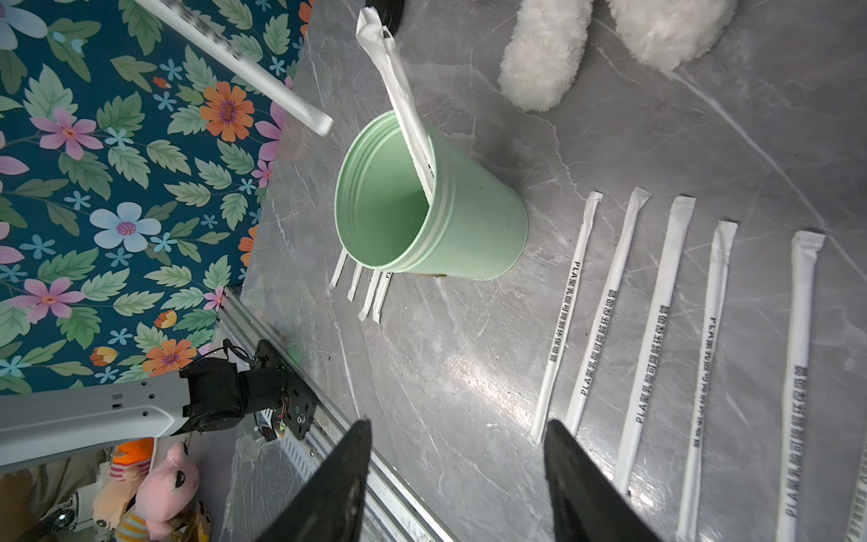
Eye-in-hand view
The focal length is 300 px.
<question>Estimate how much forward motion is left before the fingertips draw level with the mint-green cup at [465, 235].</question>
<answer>Around 148 mm forward.</answer>
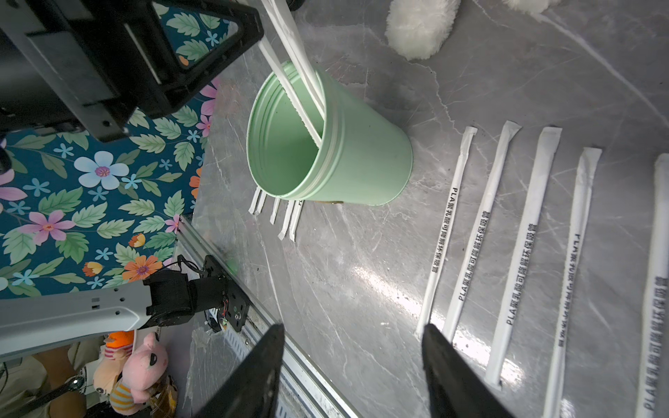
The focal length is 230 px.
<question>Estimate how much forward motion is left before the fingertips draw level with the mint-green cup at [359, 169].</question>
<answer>Around 135 mm forward.</answer>
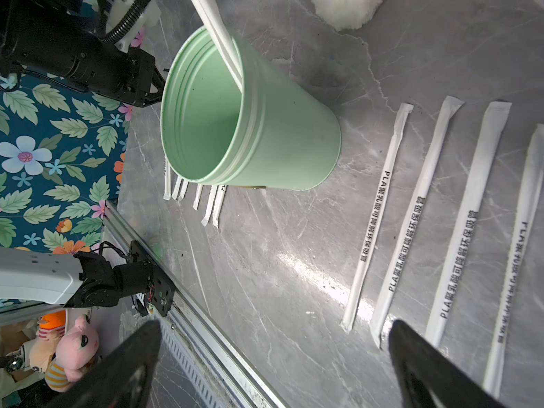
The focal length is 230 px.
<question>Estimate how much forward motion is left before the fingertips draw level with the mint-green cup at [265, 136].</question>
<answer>Around 104 mm forward.</answer>
